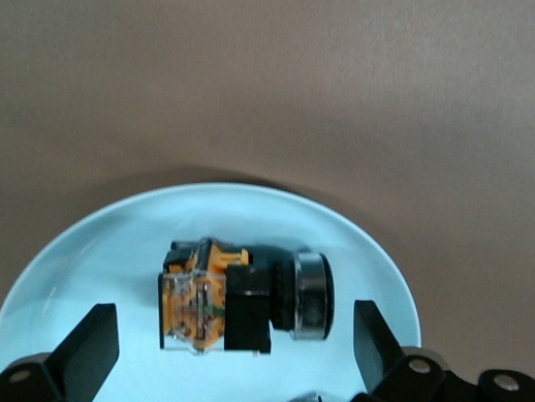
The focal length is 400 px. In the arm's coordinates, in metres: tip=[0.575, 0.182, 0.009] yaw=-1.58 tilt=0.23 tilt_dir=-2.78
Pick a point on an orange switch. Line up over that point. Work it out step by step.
Orange switch: pixel (241, 303)
Going straight down, the gripper lands at: (238, 309)
Gap right in the image ~ 0.001 m
Gap up in the image ~ 0.012 m
Image right, in the arm's axes = (cos(yaw), sin(yaw)) = (cos(-1.58), sin(-1.58)) = (-0.009, -1.000)
Image up, in the arm's axes = (-sin(yaw), cos(yaw)) = (1.000, -0.009)
Move = gap right * image right + gap up * image up = 0.001 * (-0.009, -1.000) + 0.012 * (1.000, -0.009) = (0.012, -0.001) m
New position = tip + move = (0.575, 0.182) + (0.012, -0.001) = (0.587, 0.181) m
Length of the move = sqrt(0.012**2 + (-0.001)**2) = 0.012 m
Lined up already (within 0.02 m)? 0.012 < 0.02, so yes
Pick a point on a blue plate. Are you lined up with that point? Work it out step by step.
Blue plate: pixel (86, 268)
Going straight down, the gripper lands at: (238, 309)
Gap right in the image ~ -0.064 m
Gap up in the image ~ 0.014 m
Image right, in the arm's axes = (cos(yaw), sin(yaw)) = (cos(-1.58), sin(-1.58)) = (-0.009, -1.000)
Image up, in the arm's axes = (-sin(yaw), cos(yaw)) = (1.000, -0.009)
Move = gap right * image right + gap up * image up = -0.064 * (-0.009, -1.000) + 0.014 * (1.000, -0.009) = (0.015, 0.064) m
New position = tip + move = (0.575, 0.182) + (0.015, 0.064) = (0.590, 0.246) m
Length of the move = sqrt(0.015**2 + 0.064**2) = 0.066 m
Lined up (within 0.02 m)? 0.066 >= 0.02, so no
